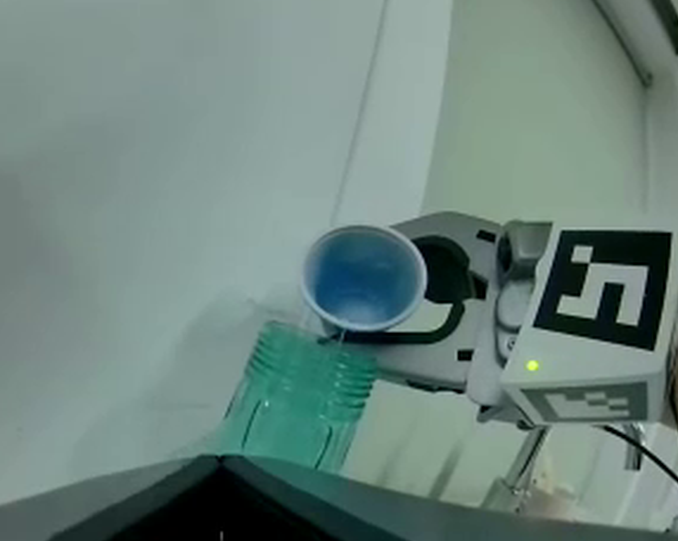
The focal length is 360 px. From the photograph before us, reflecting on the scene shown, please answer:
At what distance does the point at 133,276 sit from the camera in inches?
8.91

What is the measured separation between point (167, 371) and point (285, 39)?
302 mm

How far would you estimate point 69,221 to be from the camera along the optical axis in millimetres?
199

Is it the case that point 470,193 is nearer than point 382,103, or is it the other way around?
point 382,103

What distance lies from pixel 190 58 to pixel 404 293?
0.778ft

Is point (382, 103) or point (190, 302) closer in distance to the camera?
point (190, 302)

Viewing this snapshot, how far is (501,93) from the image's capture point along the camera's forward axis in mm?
664

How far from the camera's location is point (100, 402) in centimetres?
21.3

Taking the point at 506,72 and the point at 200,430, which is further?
the point at 506,72

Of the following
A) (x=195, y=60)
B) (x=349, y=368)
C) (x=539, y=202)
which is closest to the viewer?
(x=349, y=368)

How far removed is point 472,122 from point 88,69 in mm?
585

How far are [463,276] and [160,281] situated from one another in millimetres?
205

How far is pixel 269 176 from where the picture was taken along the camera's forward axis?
28.3cm

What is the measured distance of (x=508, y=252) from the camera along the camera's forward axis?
19.4 centimetres

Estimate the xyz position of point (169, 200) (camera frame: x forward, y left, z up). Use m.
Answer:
(0.239, 0.122, 0.054)

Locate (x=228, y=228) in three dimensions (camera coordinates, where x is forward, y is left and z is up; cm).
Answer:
(26.6, 8.3, 3.3)

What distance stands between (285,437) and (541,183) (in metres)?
0.787

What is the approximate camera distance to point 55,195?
0.193 meters

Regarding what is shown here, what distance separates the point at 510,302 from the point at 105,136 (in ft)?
0.910

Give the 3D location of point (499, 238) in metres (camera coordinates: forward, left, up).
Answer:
(0.212, -0.092, 0.018)

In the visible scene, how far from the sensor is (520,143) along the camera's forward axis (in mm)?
698

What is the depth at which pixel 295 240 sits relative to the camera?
29.8 cm

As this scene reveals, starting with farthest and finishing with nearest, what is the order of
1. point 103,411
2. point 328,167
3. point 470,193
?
point 470,193 > point 328,167 > point 103,411
